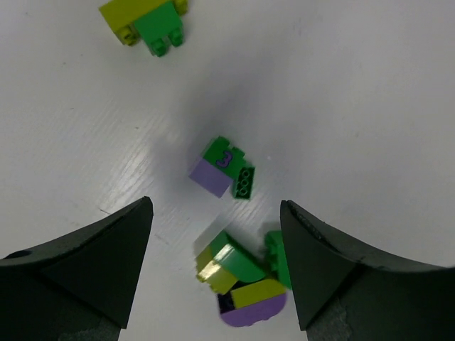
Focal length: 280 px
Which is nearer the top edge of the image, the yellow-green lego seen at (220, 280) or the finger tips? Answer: the finger tips
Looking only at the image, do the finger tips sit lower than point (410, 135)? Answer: yep
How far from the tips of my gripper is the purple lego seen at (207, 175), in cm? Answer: 7.8 centimetres
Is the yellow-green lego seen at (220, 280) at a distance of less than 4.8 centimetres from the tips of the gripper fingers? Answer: nope
